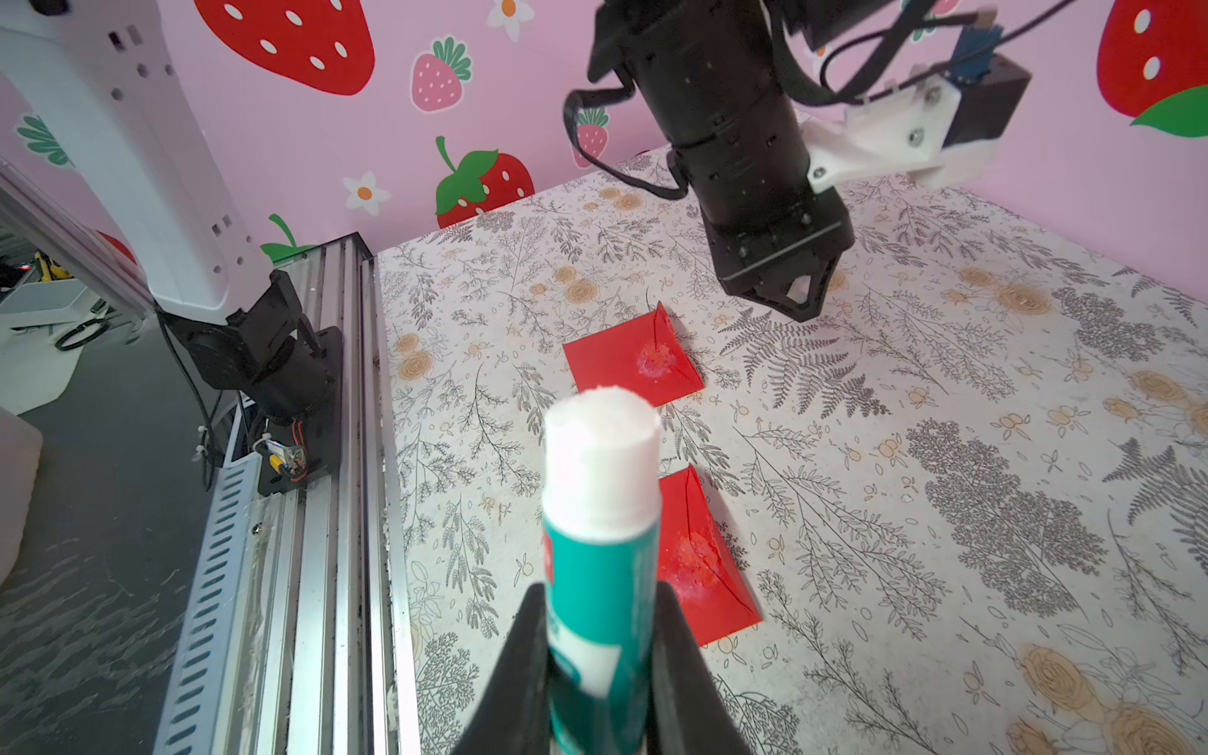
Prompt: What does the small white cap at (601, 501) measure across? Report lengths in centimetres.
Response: 1.7

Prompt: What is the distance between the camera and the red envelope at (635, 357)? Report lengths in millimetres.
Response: 431

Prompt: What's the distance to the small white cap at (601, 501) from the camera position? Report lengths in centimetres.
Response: 6.1

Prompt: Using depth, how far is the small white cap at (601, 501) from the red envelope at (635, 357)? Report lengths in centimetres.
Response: 37.3

